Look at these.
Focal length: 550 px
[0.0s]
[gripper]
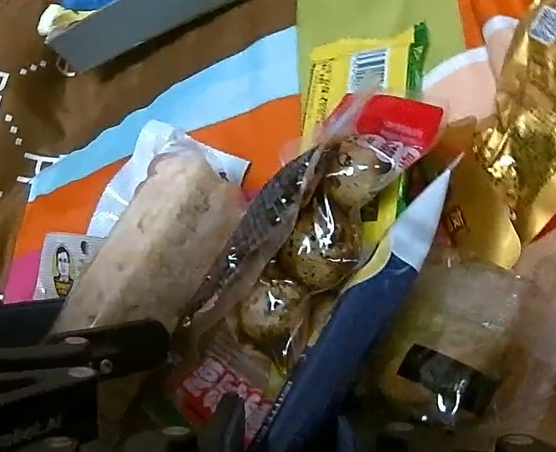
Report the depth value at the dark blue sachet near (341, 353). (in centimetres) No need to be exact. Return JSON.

{"result_cm": 12}

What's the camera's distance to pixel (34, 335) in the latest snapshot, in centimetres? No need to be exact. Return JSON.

{"result_cm": 19}

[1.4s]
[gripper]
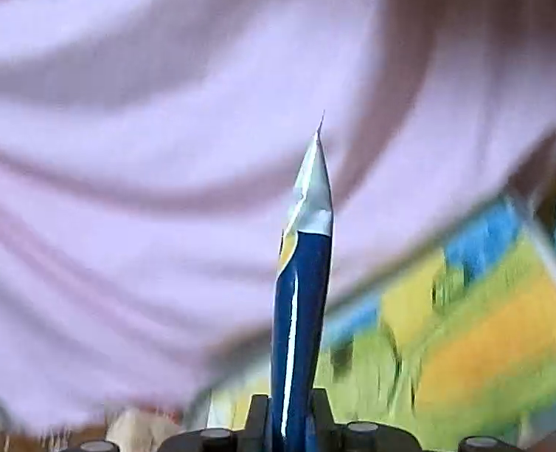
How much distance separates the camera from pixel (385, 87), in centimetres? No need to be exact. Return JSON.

{"result_cm": 43}

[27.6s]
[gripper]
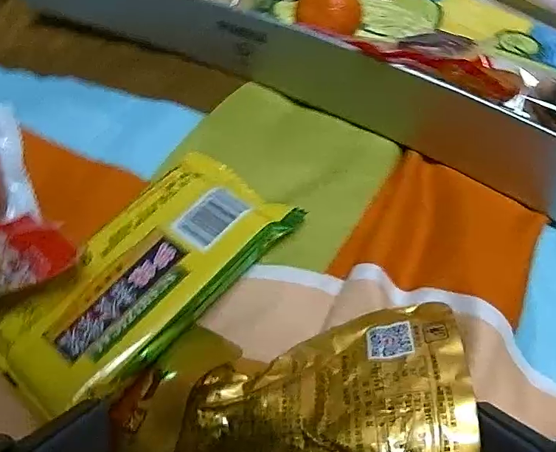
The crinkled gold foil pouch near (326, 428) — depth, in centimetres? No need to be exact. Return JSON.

{"result_cm": 14}

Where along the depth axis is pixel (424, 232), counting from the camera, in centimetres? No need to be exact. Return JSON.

{"result_cm": 20}

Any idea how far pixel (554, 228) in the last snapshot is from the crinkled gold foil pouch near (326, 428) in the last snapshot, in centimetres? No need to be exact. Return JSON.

{"result_cm": 14}

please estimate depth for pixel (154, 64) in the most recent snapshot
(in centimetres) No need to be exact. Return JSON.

{"result_cm": 26}

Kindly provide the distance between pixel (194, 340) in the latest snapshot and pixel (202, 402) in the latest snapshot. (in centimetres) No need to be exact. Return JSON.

{"result_cm": 3}

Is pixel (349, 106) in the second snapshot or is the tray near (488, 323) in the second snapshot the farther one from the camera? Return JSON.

{"result": "pixel (349, 106) in the second snapshot"}

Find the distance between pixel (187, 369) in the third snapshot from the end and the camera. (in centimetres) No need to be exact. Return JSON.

{"result_cm": 20}

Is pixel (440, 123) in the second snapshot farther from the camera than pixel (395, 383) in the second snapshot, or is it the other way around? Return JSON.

{"result": "pixel (440, 123) in the second snapshot"}

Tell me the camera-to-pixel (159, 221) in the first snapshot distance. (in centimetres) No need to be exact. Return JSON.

{"result_cm": 20}

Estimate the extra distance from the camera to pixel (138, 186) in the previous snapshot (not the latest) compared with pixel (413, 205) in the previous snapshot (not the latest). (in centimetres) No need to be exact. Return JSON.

{"result_cm": 9}

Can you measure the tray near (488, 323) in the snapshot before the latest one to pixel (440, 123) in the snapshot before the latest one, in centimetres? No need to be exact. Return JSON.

{"result_cm": 17}

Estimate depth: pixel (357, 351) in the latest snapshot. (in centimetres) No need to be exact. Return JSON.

{"result_cm": 15}

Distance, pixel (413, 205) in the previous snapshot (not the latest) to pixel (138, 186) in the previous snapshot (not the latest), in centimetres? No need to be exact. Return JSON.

{"result_cm": 26}

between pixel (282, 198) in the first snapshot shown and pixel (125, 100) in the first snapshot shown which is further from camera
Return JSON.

{"result": "pixel (125, 100) in the first snapshot shown"}

